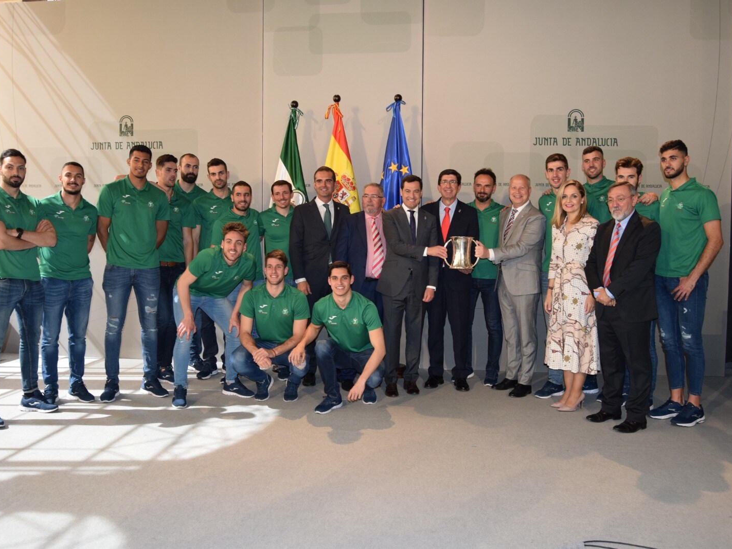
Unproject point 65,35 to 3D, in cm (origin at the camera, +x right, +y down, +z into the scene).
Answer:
(-283, -225, 536)

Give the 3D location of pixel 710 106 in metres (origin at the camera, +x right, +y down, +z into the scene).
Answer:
(2.86, -1.39, 4.75)

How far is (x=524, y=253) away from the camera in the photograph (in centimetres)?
386

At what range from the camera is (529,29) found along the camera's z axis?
4913mm

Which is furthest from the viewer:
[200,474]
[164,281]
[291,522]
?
[164,281]

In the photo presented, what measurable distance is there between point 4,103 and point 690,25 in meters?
6.17

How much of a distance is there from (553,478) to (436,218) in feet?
6.63

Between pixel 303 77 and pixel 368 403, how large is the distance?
117 inches

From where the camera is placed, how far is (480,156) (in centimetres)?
497

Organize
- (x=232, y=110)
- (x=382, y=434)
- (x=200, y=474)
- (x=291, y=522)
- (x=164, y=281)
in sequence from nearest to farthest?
1. (x=291, y=522)
2. (x=200, y=474)
3. (x=382, y=434)
4. (x=164, y=281)
5. (x=232, y=110)

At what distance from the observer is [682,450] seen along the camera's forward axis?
2.95m

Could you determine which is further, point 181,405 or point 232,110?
point 232,110

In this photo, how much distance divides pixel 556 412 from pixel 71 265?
320 cm

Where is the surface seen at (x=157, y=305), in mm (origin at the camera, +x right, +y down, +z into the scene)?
(-1419, 213, 3880)

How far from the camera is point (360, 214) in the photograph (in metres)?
4.18

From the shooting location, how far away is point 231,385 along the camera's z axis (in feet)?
13.0

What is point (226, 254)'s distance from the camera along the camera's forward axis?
374cm

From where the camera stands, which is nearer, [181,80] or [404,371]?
[404,371]

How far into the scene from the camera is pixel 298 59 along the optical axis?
509 centimetres

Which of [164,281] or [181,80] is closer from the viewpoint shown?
[164,281]

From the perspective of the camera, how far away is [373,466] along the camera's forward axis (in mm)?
2713

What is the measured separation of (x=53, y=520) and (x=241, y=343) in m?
1.67

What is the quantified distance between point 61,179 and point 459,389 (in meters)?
3.01
